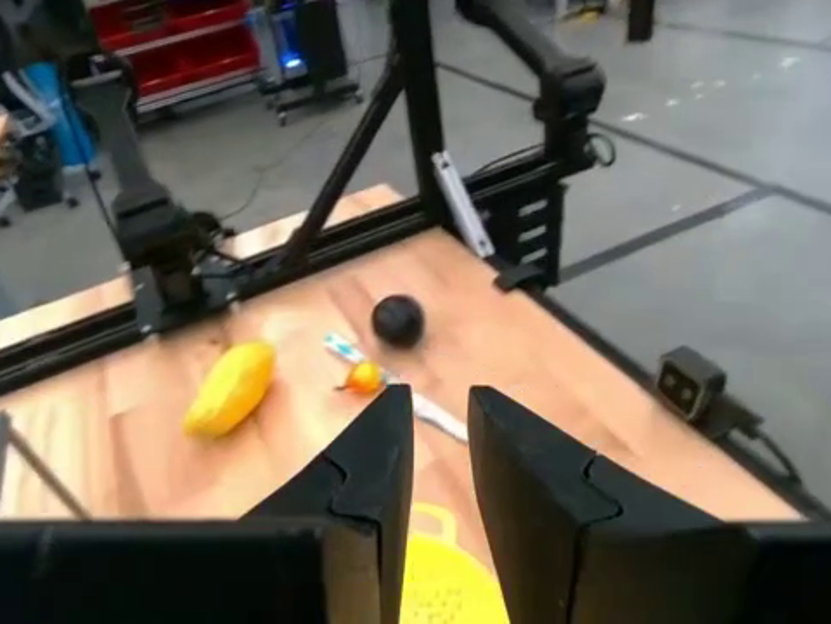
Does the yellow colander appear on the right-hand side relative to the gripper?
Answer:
yes
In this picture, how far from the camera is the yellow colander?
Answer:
~33.3 centimetres
